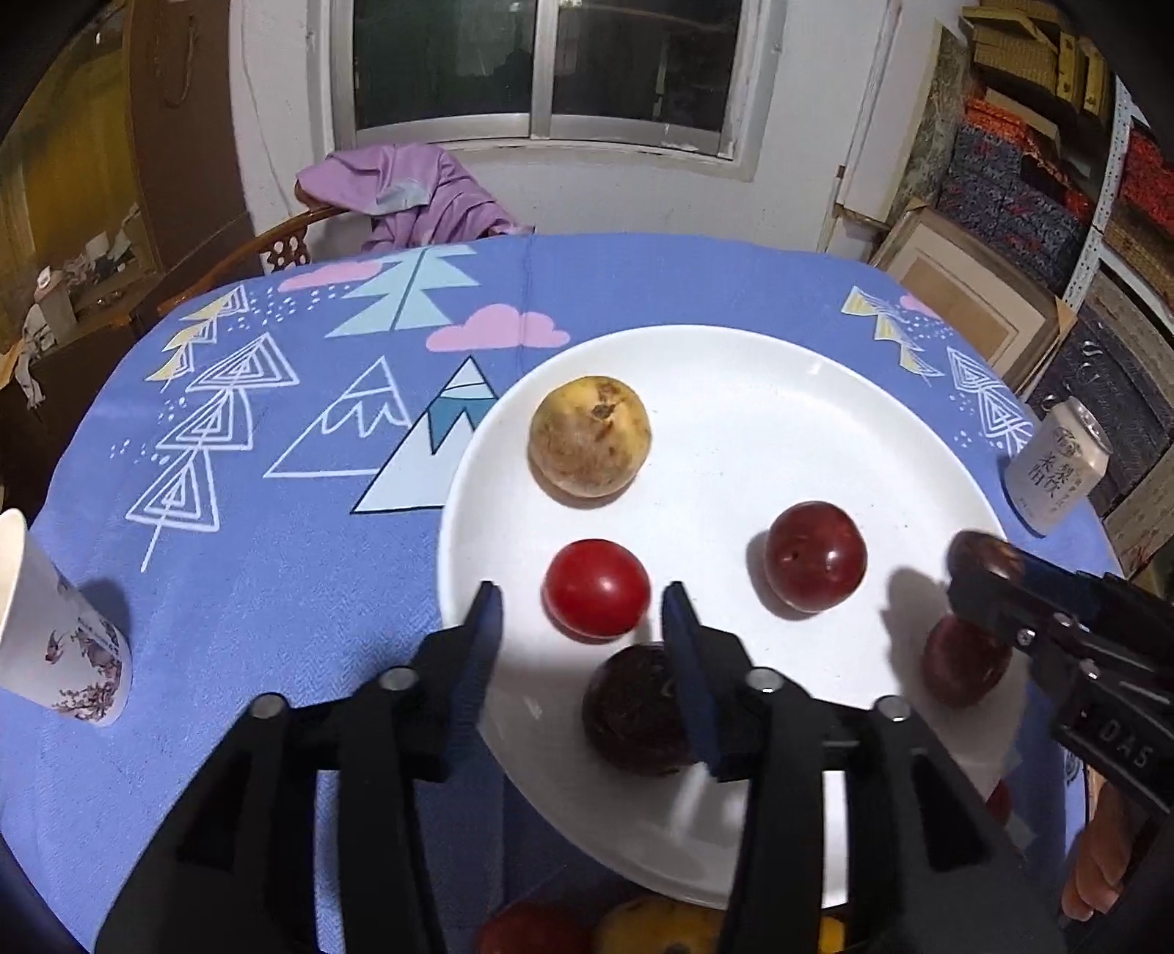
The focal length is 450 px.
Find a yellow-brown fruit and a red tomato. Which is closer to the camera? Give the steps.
Yellow-brown fruit: pixel (589, 437), depth ≈ 15.5 cm
Red tomato: pixel (596, 588), depth ≈ 12.2 cm
Compare the depths: 12.2 < 15.5
Closer: red tomato
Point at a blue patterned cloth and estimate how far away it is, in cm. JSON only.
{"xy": [294, 573], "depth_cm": 15.6}
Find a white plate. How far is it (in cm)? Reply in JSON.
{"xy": [734, 382], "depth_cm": 22.2}
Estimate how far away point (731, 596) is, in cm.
15.9
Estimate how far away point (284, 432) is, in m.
0.204
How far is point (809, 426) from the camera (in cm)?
21.7
